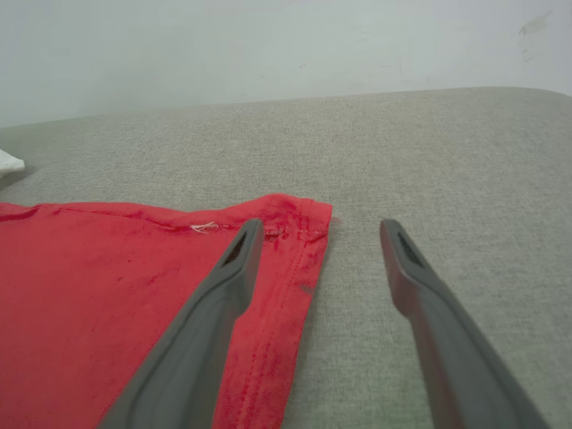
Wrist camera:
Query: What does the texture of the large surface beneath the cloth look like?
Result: It has a fine, speckled texture like woven fabric.
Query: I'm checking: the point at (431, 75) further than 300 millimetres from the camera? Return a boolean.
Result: true
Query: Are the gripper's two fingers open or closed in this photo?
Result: The two fingers are open, with a clear gap between their tips.
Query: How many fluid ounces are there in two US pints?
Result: Two US pints contain 32 US fluid ounces.
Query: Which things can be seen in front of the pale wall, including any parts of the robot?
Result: Red cloth, grey surface, two gripper fingers, and part of a white object
